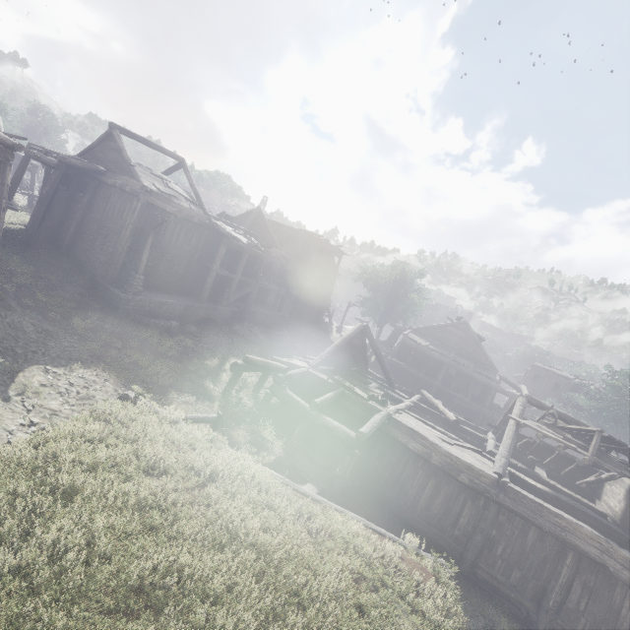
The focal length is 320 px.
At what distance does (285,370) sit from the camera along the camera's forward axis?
14367 millimetres

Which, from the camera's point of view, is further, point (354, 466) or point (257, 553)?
point (354, 466)

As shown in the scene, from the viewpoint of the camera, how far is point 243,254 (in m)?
23.6

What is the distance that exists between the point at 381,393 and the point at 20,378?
48.2 feet

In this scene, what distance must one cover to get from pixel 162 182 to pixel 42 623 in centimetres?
2195

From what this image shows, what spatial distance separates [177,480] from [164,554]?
132 centimetres

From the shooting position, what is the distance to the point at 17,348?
11430mm

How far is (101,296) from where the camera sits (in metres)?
17.9

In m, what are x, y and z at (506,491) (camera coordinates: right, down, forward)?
(6.91, 6.38, 11.38)

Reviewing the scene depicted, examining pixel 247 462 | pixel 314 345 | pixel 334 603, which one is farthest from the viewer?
pixel 314 345

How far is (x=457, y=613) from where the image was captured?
235 inches

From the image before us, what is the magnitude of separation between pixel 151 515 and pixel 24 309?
13365 mm

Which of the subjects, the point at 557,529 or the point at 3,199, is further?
the point at 3,199

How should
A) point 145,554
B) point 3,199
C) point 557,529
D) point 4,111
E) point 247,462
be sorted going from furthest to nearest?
point 4,111
point 3,199
point 557,529
point 247,462
point 145,554

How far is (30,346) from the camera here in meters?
11.9

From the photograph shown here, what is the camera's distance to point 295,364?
55.2ft

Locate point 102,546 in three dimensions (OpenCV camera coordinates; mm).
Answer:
(-2589, 2829, 3844)

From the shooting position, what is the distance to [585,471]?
53.1 ft

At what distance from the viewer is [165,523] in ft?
14.9

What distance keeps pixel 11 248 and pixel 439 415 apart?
25900 millimetres

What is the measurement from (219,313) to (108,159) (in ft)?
38.9

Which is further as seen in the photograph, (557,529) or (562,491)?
(562,491)

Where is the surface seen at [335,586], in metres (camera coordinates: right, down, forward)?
(0.30, 3.98, 4.62)
